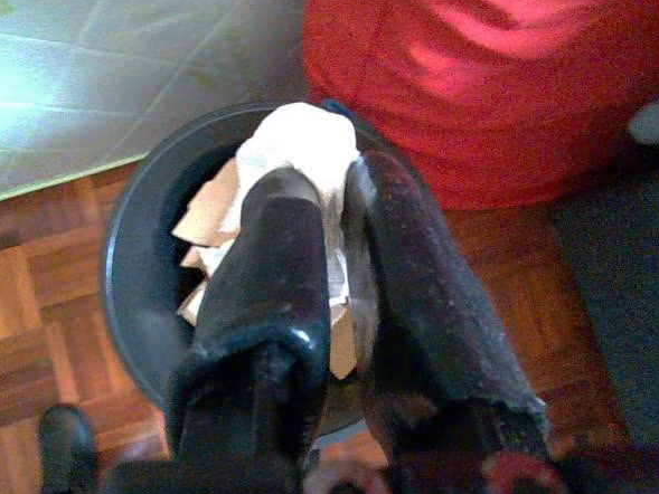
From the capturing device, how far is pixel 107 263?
384 millimetres

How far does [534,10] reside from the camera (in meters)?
0.217

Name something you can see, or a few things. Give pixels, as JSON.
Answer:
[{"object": "crumpled white paper wad", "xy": [300, 145]}]

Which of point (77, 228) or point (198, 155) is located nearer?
point (198, 155)

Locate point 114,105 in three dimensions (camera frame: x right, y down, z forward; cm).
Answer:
(-23.6, -15.5, 48.9)

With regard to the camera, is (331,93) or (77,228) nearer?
(331,93)

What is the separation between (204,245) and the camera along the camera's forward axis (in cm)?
50.1

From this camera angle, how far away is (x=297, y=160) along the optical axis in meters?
0.095

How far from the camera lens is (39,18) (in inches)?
12.85

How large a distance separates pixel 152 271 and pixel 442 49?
0.339 metres

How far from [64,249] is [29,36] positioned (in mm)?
406

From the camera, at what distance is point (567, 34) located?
0.812ft

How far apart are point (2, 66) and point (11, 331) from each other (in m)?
0.448

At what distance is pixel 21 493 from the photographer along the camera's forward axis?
637 mm

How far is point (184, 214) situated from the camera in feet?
1.543

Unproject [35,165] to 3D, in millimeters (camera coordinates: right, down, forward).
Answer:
(-384, -106, 580)

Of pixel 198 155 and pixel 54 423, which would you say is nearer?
pixel 198 155
